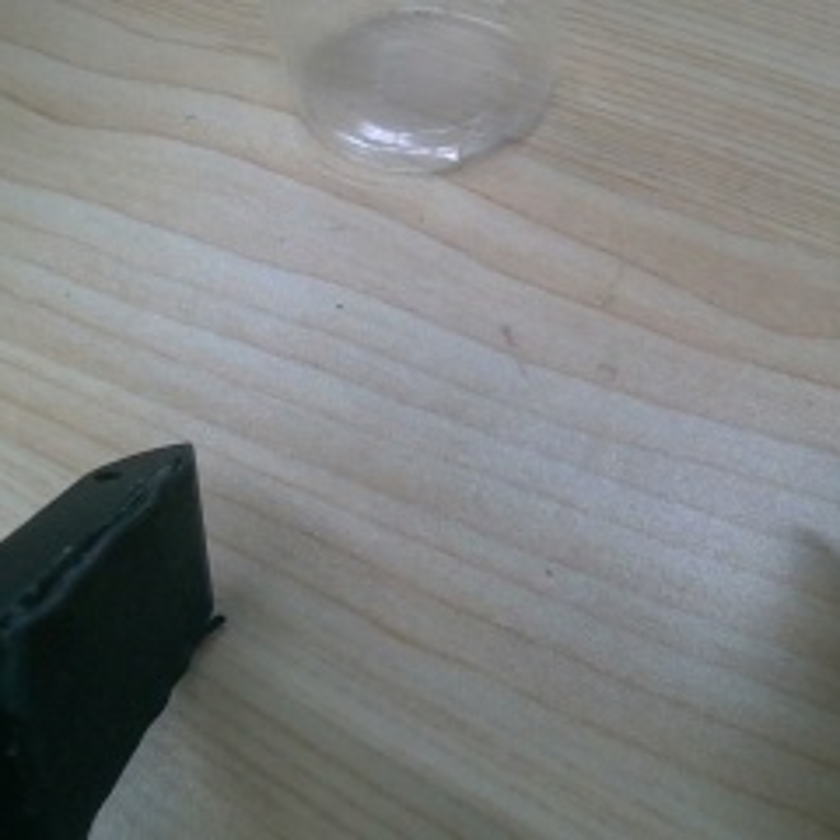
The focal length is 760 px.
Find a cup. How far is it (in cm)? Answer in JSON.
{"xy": [421, 75], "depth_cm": 14.6}
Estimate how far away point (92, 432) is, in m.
0.112
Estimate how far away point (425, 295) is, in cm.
12.4
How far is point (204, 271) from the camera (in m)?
0.126
